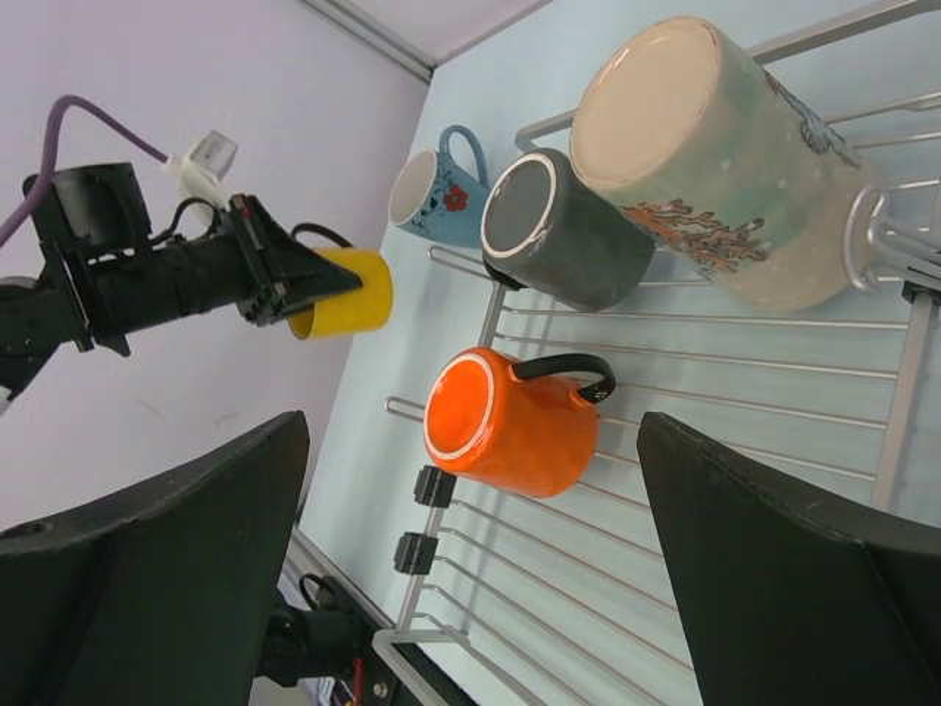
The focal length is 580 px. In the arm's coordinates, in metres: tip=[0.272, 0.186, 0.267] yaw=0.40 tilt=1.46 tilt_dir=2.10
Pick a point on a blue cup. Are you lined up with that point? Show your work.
Blue cup: pixel (435, 202)
Spot straight below the gripper: (854, 542)
Offset right in the image ≈ -0.227 m
Offset up in the image ≈ 0.334 m
Image right, in the arm's axes = (cos(yaw), sin(yaw)) = (cos(0.40), sin(0.40)) = (0.921, 0.389)
Image up, in the arm's axes = (-sin(yaw), cos(yaw)) = (-0.389, 0.921)
Move = offset right · image right + offset up · image up = -0.227 · (0.921, 0.389) + 0.334 · (-0.389, 0.921) = (-0.339, 0.219) m
Goal = tip + move = (0.272, 0.186) + (-0.339, 0.219) = (-0.067, 0.405) m
Length of the move = √((-0.339)² + 0.219²) = 0.404 m
Lined up (within 0.02 m)? 0.404 ≥ 0.02, so no
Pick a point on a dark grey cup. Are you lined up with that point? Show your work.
Dark grey cup: pixel (553, 236)
Spot straight below the gripper: (854, 542)
Offset right in the image ≈ -0.068 m
Offset up in the image ≈ 0.173 m
Image right, in the arm's axes = (cos(yaw), sin(yaw)) = (cos(0.40), sin(0.40)) = (0.921, 0.389)
Image up, in the arm's axes = (-sin(yaw), cos(yaw)) = (-0.389, 0.921)
Move = offset right · image right + offset up · image up = -0.068 · (0.921, 0.389) + 0.173 · (-0.389, 0.921) = (-0.130, 0.133) m
Goal = tip + move = (0.272, 0.186) + (-0.130, 0.133) = (0.142, 0.319) m
Length of the move = √((-0.130)² + 0.133²) = 0.186 m
Lined up (within 0.02 m)? 0.186 ≥ 0.02, so no
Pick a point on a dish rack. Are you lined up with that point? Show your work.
Dish rack: pixel (553, 594)
Spot straight below the gripper: (854, 542)
Offset right in the image ≈ -0.210 m
Offset up in the image ≈ -0.004 m
Image right, in the arm's axes = (cos(yaw), sin(yaw)) = (cos(0.40), sin(0.40)) = (0.921, 0.389)
Image up, in the arm's axes = (-sin(yaw), cos(yaw)) = (-0.389, 0.921)
Move = offset right · image right + offset up · image up = -0.210 · (0.921, 0.389) + (-0.004) · (-0.389, 0.921) = (-0.192, -0.085) m
Goal = tip + move = (0.272, 0.186) + (-0.192, -0.085) = (0.080, 0.101) m
Length of the move = √((-0.192)² + (-0.085)²) = 0.210 m
Lined up (within 0.02 m)? 0.210 ≥ 0.02, so no
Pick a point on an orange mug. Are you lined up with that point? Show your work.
Orange mug: pixel (510, 425)
Spot straight below the gripper: (854, 542)
Offset right in the image ≈ -0.122 m
Offset up in the image ≈ 0.072 m
Image right, in the arm's axes = (cos(yaw), sin(yaw)) = (cos(0.40), sin(0.40)) = (0.921, 0.389)
Image up, in the arm's axes = (-sin(yaw), cos(yaw)) = (-0.389, 0.921)
Move = offset right · image right + offset up · image up = -0.122 · (0.921, 0.389) + 0.072 · (-0.389, 0.921) = (-0.140, 0.019) m
Goal = tip + move = (0.272, 0.186) + (-0.140, 0.019) = (0.132, 0.205) m
Length of the move = √((-0.140)² + 0.019²) = 0.141 m
Lined up (within 0.02 m)? 0.141 ≥ 0.02, so no
